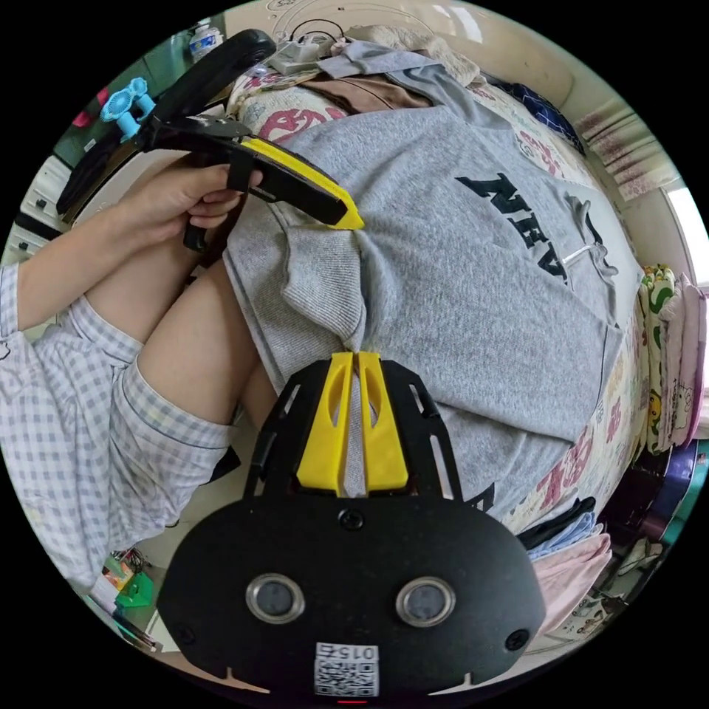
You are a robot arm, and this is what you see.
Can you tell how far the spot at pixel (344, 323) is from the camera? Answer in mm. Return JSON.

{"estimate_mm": 183}

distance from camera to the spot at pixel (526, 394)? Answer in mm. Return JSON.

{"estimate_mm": 226}

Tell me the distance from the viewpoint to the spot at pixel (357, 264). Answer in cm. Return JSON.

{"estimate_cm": 18.6}

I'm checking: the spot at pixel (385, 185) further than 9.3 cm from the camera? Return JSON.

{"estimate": true}

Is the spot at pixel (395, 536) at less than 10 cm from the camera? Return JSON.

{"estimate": true}

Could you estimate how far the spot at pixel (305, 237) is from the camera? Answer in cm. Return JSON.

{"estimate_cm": 18.6}

